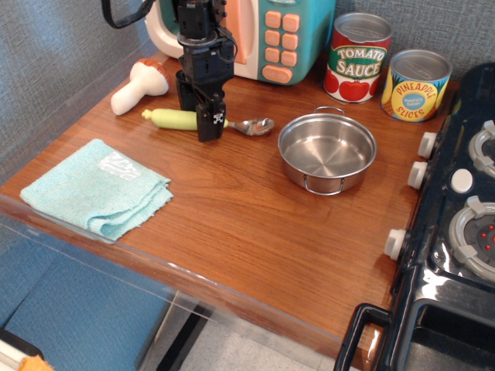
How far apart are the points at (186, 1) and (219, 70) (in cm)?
7.7
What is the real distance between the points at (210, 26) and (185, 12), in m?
0.03
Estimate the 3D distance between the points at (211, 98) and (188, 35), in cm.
6.5
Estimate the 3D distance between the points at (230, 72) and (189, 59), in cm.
4.6
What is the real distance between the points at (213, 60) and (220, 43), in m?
0.02
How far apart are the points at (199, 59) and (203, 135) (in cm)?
7.9
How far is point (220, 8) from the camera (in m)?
0.46
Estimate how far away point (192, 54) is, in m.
0.47
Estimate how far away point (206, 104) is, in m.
0.48
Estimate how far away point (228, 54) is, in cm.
48.5
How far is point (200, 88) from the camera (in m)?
0.48
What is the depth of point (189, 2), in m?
0.44
